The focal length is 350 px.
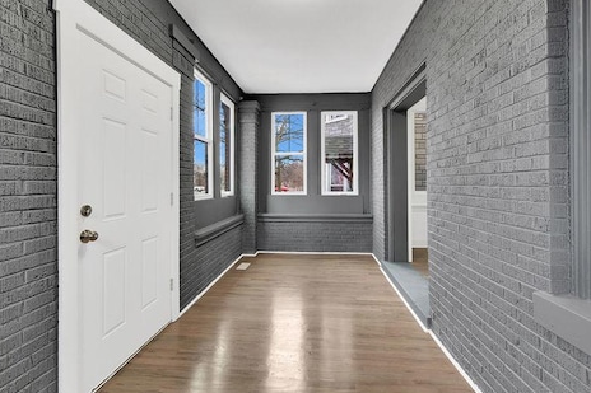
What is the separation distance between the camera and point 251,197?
5.52m

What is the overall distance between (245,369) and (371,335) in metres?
1.01

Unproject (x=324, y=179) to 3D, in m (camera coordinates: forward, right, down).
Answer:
(5.77, 0.48, -0.29)

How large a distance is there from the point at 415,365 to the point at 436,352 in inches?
9.8

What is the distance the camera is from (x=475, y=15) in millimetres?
1850

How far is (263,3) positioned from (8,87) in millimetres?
1965

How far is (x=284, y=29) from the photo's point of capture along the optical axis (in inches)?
128

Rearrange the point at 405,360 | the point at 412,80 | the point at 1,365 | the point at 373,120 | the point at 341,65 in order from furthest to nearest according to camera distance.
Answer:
the point at 373,120, the point at 341,65, the point at 412,80, the point at 405,360, the point at 1,365

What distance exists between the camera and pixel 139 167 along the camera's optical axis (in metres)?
2.38

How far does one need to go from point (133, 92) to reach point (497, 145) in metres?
2.18

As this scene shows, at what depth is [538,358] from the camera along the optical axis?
145 cm

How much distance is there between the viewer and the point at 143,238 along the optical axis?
2475 millimetres

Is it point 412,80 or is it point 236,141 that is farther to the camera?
point 236,141

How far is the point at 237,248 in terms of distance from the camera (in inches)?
206

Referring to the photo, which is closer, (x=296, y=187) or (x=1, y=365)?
(x=1, y=365)

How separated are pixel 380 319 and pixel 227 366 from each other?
137cm

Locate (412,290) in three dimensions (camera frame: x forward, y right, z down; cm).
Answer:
(346, 115, 92)

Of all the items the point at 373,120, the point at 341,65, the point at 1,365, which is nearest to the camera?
the point at 1,365

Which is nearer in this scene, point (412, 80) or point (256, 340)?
point (256, 340)

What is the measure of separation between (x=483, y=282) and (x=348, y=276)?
2.57 meters

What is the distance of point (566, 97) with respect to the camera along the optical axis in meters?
1.30

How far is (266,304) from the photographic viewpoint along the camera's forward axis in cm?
339

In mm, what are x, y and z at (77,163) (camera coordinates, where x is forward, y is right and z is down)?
(1757, -1102, -171)
